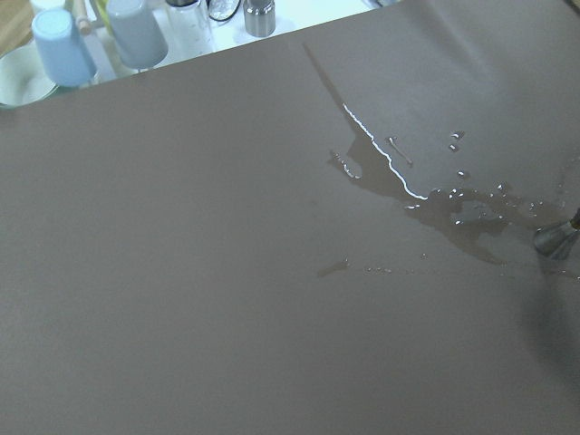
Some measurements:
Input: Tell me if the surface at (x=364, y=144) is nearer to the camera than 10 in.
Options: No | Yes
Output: No
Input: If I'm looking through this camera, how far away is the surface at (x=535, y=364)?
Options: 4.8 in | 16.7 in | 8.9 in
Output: 16.7 in
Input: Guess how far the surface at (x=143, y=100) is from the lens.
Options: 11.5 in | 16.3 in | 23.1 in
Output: 23.1 in
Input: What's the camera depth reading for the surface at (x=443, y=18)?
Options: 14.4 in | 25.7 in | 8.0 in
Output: 25.7 in
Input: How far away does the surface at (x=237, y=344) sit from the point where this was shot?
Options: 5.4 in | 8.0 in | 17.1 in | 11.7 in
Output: 17.1 in
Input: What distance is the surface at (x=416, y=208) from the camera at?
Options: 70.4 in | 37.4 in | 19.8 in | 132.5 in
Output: 19.8 in
